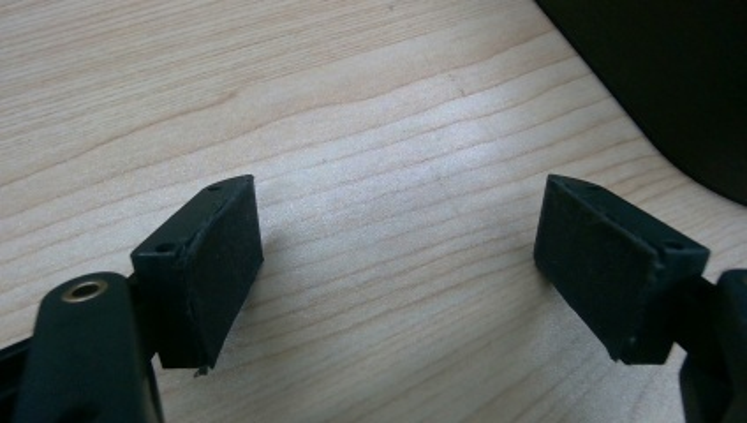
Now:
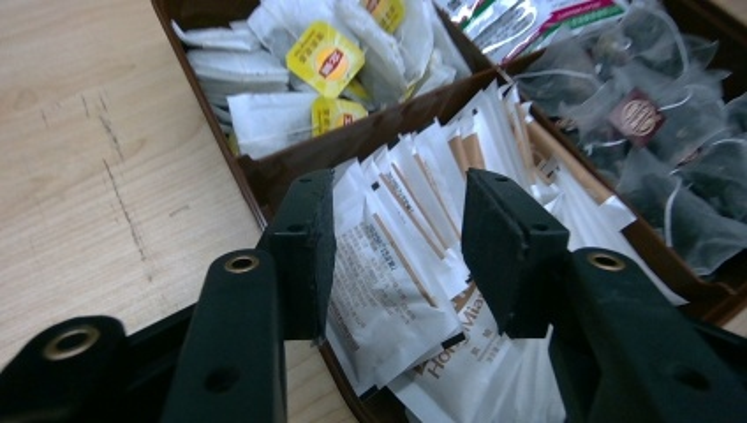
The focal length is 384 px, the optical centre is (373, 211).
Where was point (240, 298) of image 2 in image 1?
on the gripper
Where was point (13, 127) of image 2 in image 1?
out of view
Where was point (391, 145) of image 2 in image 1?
out of view
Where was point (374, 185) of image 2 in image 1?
out of view
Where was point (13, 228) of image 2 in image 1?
out of view
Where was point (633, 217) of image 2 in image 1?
out of view
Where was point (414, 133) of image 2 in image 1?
out of view
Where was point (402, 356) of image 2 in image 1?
out of view
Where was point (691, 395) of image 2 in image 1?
on the gripper
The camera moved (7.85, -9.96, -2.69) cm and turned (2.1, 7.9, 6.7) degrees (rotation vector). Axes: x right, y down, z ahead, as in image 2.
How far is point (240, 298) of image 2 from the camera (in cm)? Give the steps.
Match in image 1: it moves with the camera, so can't triangulate
Depth by eye ≈ 6.5 cm
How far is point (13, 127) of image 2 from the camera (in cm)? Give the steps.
Match in image 1: out of view, so can't triangulate
Depth by eye ≈ 20.1 cm
